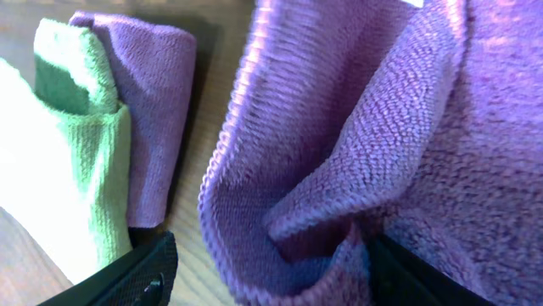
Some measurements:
[request] Estimate the distance between the camera and pixel (392, 279).
[reply] About 7.5 cm from the camera.
[request] How long would a straight line from pixel (112, 205) to pixel (194, 221) be?
[reply] My estimate is 4.9 cm.
[request] Does pixel (413, 198) or pixel (194, 221) sit farther from the camera?
[reply] It would be pixel (194, 221).
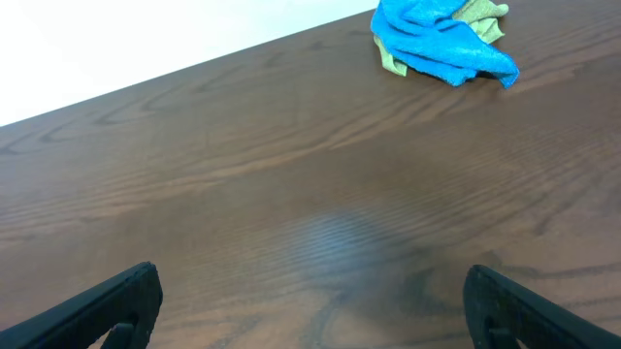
[request] Estimate the distance between the camera and pixel (485, 15).
[reply] About 47.2 cm from the camera.
[request] How long would a straight line from pixel (409, 149) to pixel (138, 179) be?
[reply] My estimate is 37.3 cm.
[request] Does pixel (529, 126) or pixel (337, 16) sit farther from the camera?
[reply] It would be pixel (337, 16).
